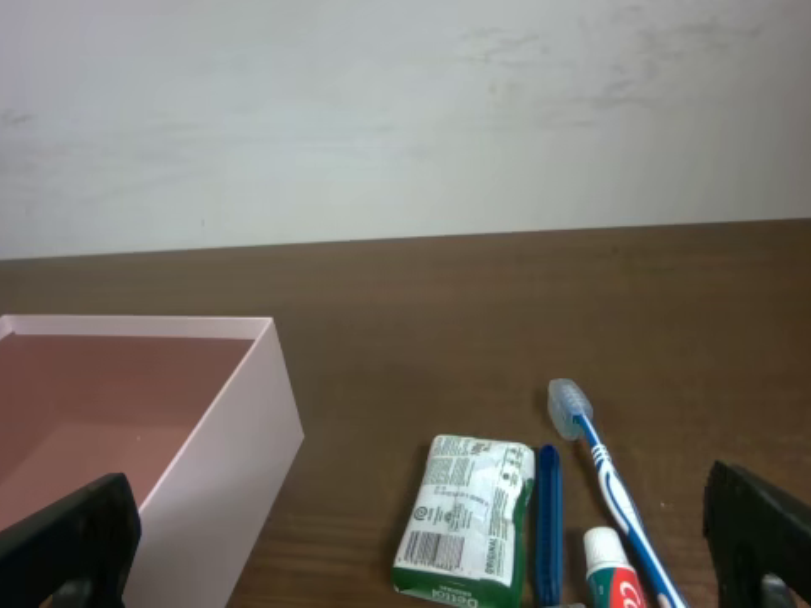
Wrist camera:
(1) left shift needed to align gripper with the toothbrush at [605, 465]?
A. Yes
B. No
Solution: B
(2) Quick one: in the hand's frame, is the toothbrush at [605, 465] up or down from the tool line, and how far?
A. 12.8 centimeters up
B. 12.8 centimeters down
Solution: B
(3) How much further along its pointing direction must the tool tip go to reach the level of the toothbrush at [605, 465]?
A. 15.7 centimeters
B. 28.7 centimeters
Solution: A
